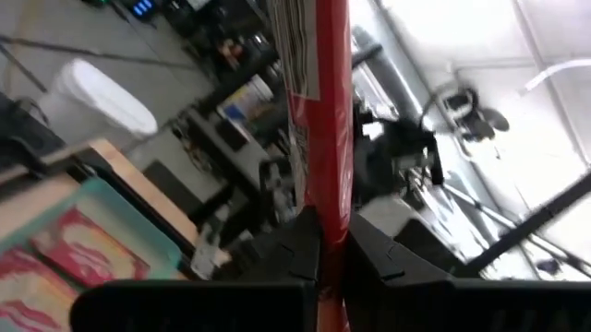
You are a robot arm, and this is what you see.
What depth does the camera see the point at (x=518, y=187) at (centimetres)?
About 355 centimetres.

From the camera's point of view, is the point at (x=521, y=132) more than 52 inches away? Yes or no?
Yes.

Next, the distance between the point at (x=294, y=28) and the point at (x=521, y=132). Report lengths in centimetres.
About 370 centimetres.

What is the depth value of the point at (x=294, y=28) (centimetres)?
About 7 centimetres.

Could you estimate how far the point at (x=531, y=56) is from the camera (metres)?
About 2.39 metres.

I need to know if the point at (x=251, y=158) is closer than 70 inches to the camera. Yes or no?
Yes.

